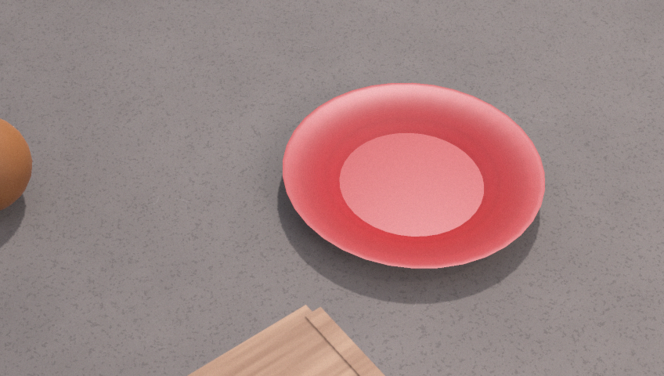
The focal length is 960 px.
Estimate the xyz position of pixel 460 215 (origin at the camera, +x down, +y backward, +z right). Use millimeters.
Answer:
(16, -558, 74)

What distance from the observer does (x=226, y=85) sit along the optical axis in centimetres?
64.1

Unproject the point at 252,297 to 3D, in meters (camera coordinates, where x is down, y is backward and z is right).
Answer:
(0.059, -0.519, -0.043)

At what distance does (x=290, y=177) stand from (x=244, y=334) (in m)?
0.103

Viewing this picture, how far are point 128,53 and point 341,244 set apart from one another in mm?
235

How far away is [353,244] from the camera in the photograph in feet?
1.726

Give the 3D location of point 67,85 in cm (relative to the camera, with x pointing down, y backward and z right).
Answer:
(-6.8, -63.8, -17.5)

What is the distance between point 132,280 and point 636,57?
0.378 metres

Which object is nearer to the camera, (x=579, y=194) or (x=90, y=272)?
(x=90, y=272)

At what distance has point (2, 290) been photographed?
1.705ft

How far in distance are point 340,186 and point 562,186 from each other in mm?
134

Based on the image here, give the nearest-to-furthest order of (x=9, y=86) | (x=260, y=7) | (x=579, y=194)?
1. (x=579, y=194)
2. (x=9, y=86)
3. (x=260, y=7)

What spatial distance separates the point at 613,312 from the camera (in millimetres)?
516

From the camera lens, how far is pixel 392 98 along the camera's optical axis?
0.614 m

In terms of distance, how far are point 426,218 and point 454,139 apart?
0.226 ft

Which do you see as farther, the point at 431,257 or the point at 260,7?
the point at 260,7

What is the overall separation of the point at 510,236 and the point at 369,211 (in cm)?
8.3

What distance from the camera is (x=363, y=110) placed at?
60.8 centimetres

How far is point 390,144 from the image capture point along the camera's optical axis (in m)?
0.598

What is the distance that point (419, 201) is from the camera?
1.853 ft

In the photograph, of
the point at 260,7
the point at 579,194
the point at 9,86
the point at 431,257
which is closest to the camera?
the point at 431,257

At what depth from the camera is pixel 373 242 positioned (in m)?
0.532
